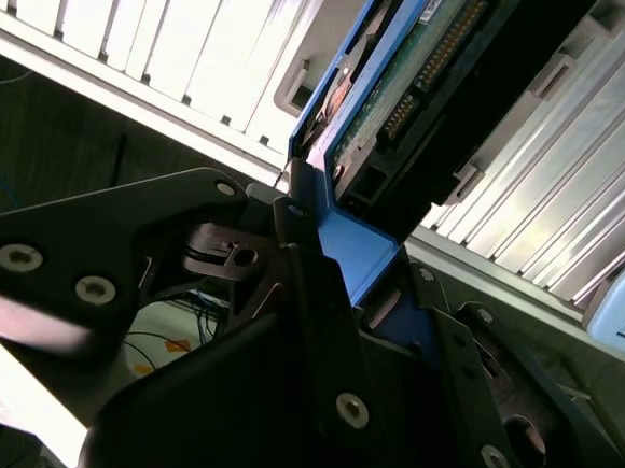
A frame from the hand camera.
Guess how far the point at [449, 328] is from the lens.
A. 0.22 m
B. 0.10 m
C. 0.15 m
Answer:
B
Estimate depth: the point at [420, 101].
A. 0.12 m
B. 0.18 m
Answer:
A
What's the as-the-crow-flies distance from the point at [599, 206] to the point at [503, 236]?
A. 0.06 m
B. 0.10 m
Answer:
B
